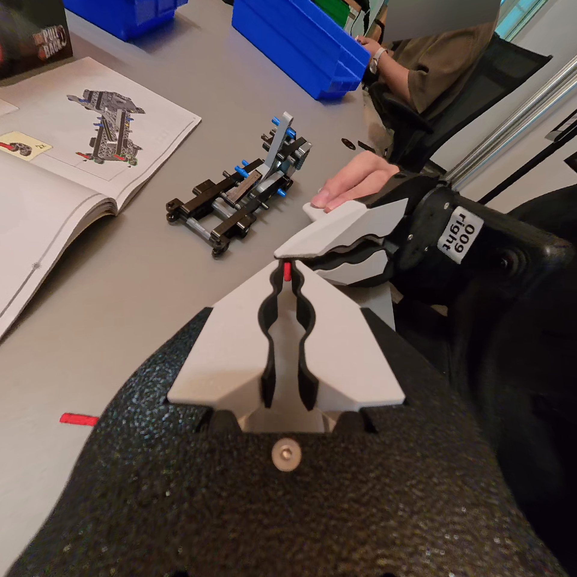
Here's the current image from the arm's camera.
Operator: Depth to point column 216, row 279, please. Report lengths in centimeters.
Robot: 20.3cm
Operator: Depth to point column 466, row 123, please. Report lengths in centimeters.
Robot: 96.5cm
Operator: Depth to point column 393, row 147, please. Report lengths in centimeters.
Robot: 106.1cm
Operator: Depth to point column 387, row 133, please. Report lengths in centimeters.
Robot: 105.8cm
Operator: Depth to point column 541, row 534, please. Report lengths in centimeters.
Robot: 16.9cm
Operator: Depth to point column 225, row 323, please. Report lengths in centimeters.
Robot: 8.9cm
